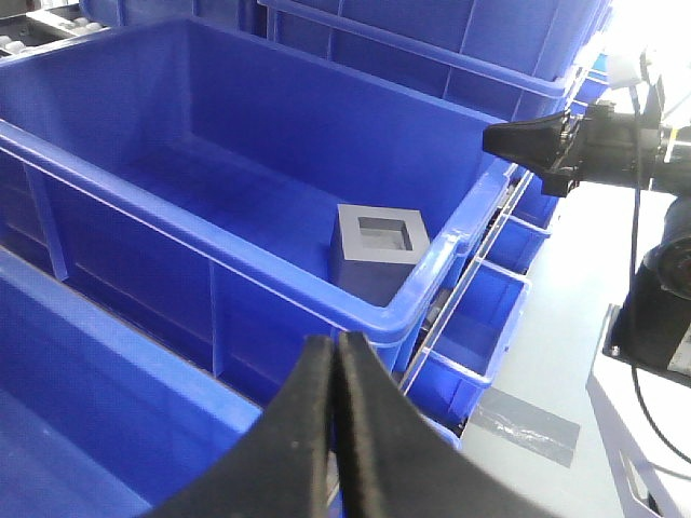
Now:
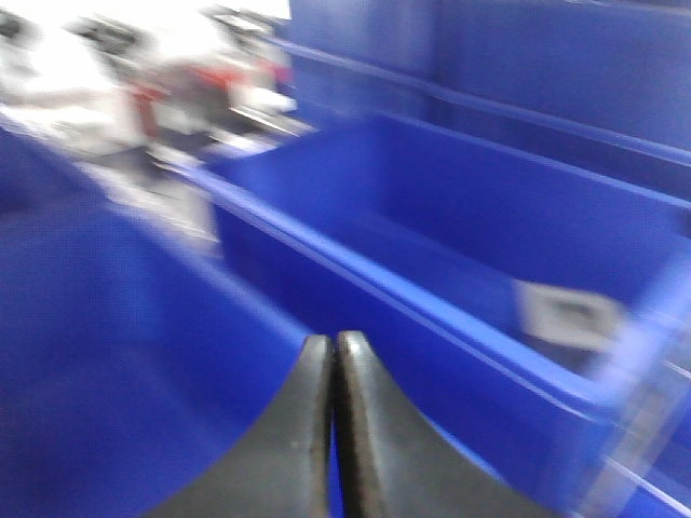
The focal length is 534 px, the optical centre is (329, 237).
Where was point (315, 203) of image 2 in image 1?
[116, 125]
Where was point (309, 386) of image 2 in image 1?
on the gripper
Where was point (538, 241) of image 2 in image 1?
[358, 158]
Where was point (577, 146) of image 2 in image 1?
[394, 58]
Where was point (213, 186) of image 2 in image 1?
out of view
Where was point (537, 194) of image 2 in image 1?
[355, 111]
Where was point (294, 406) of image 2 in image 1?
on the gripper
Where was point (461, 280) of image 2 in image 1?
[285, 203]
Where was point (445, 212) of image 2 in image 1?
[267, 130]
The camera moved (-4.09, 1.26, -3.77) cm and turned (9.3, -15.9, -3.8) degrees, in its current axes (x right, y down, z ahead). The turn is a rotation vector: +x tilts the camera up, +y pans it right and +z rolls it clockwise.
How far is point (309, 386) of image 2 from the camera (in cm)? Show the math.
Same point in image 1: it moves with the camera, so can't triangulate
Depth by eye ≈ 9.6 cm
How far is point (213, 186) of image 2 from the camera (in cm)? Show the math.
Same point in image 1: out of view, so can't triangulate
Depth by eye ≈ 57.8 cm
